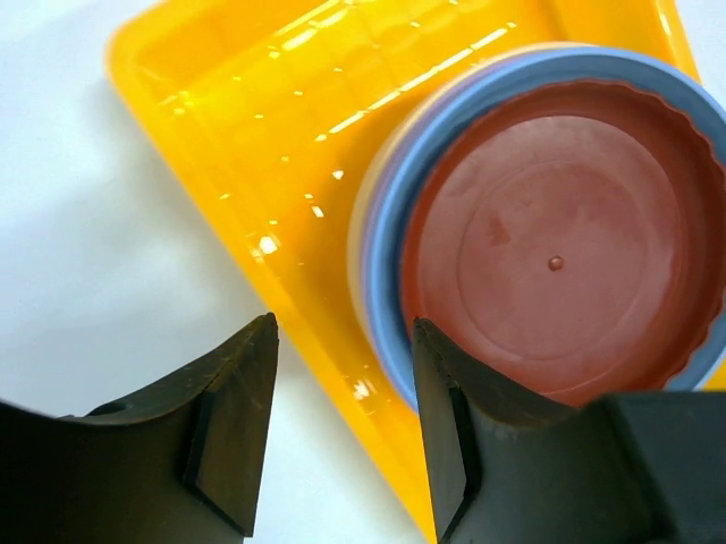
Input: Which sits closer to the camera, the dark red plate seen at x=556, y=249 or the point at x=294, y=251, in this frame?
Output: The dark red plate seen at x=556, y=249
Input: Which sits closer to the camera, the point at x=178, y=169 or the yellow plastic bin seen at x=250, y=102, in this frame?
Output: The point at x=178, y=169
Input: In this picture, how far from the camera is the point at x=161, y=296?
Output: About 0.261 metres
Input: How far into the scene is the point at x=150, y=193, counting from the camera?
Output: About 0.249 metres
